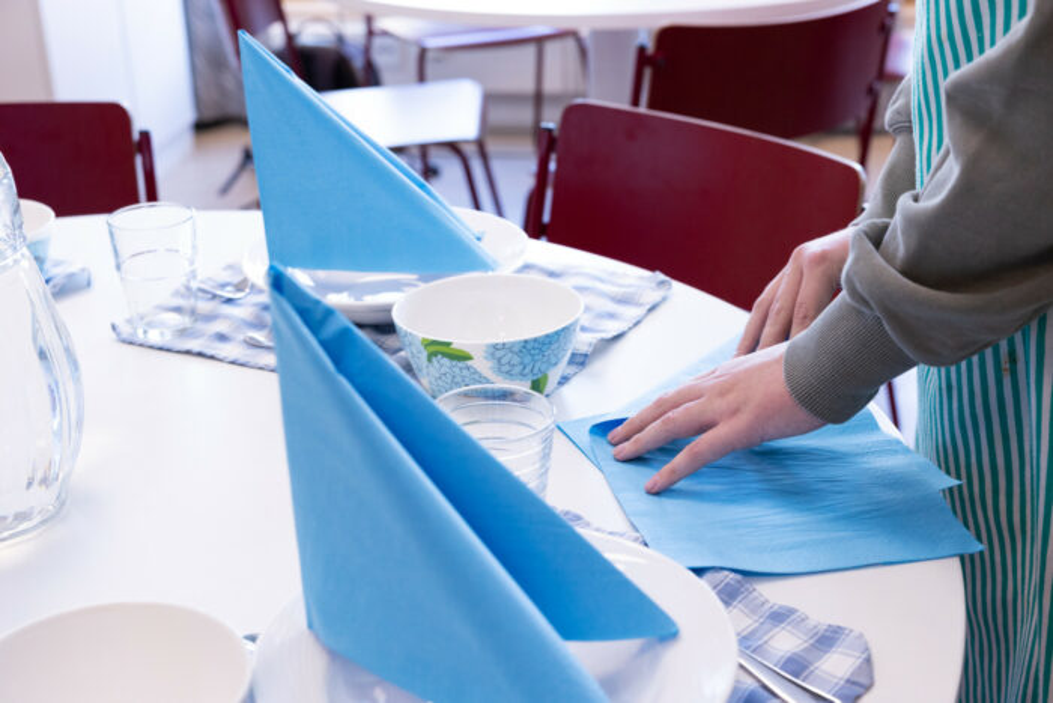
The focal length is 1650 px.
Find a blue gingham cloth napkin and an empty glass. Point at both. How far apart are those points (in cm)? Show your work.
Blue gingham cloth napkin: pixel (253, 313), depth ≈ 137.2 cm
Empty glass: pixel (157, 267), depth ≈ 135.2 cm
Offset in the image plane ≈ 8.4 cm
Depth offset = 137.2 - 135.2 = 2.0 cm
Distance = √(offset in the image plane² + depth offset²) = √(8.4² + 2.0²) = 8.6 cm
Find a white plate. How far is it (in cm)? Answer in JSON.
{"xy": [390, 286], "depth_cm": 136.2}
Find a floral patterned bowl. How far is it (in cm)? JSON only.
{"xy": [489, 331], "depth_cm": 129.2}
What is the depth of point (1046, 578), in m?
1.170
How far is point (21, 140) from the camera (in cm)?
181.5
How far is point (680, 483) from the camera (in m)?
1.125
